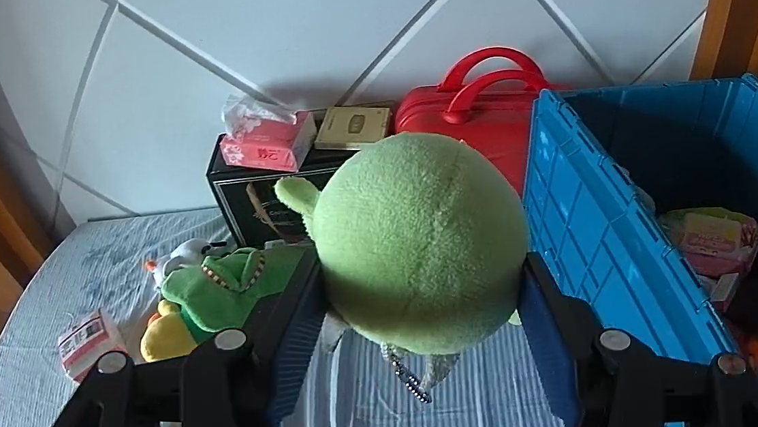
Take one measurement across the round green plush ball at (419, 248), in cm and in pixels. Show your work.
Real size ≈ 6.4 cm
Edges: (375, 142), (463, 352)
Size in pixels = sqrt((463 - 375)^2 + (352 - 142)^2) = 228 px
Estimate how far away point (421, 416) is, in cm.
46.4
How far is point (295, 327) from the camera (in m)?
0.089
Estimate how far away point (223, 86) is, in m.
0.642
